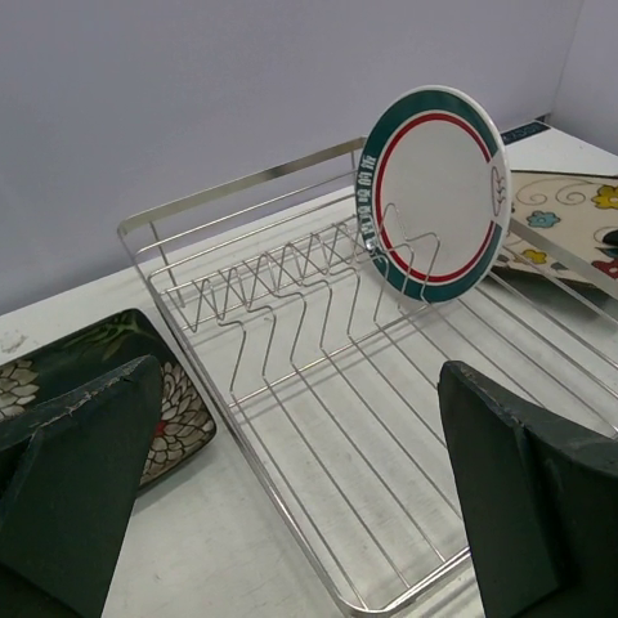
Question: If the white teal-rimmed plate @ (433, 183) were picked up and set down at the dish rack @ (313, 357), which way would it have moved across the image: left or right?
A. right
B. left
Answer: B. left

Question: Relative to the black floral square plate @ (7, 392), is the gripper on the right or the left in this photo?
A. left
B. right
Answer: B. right

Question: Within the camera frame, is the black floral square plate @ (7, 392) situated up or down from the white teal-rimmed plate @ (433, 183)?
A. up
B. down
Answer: B. down

